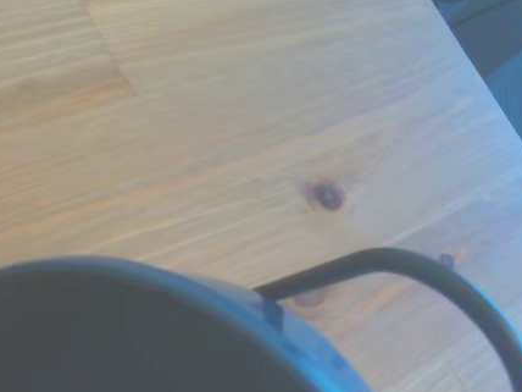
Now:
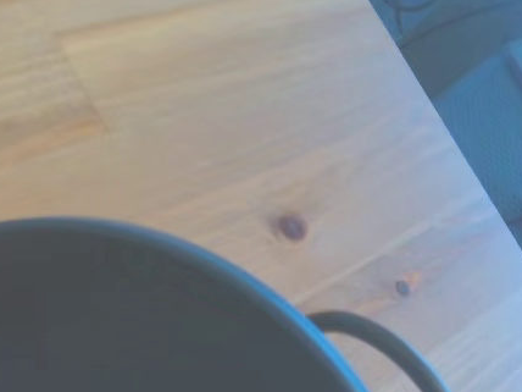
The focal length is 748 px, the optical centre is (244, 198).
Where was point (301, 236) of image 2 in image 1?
[338, 205]
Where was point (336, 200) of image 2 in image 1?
[374, 170]
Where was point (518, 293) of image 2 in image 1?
out of view
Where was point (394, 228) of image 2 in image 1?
[437, 200]
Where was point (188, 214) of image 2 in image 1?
[218, 181]
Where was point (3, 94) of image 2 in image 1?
[25, 55]
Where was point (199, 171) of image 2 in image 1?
[230, 137]
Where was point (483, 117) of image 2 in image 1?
out of view
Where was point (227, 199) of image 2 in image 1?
[259, 166]
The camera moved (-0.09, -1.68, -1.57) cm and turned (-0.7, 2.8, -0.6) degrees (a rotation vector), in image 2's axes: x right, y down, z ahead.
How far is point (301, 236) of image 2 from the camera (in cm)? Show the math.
Match in image 1: (338, 205)
Lens distortion: small
With the camera's turn undone = (338, 205) rotated by (0.7, -2.8, 0.6) degrees = (301, 197)
Parallax in y = 197 - 236 = -39 px
Pixels from centre = 197 - 198 = -1 px
Depth = (focal length * move down - pixels from centre * move ahead) / parallax = (748 * (-1.68) - (-1) * (-1.57)) / (-39) = (-1256.64 - 1.57) / (-39) = -1258.21 / (-39) = 32.3 cm
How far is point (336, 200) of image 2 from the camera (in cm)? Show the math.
Match in image 1: (374, 170)
Lens distortion: small
With the camera's turn undone = (374, 170) rotated by (0.7, -2.8, 0.6) degrees = (337, 162)
Parallax in y = 162 - 200 = -38 px
Pixels from centre = 162 - 198 = -36 px
Depth = (focal length * move down - pixels from centre * move ahead) / parallax = (748 * (-1.68) - (-36) * (-1.57)) / (-38) = (-1256.64 - 56.52) / (-38) = -1313.16 / (-38) = 34.6 cm
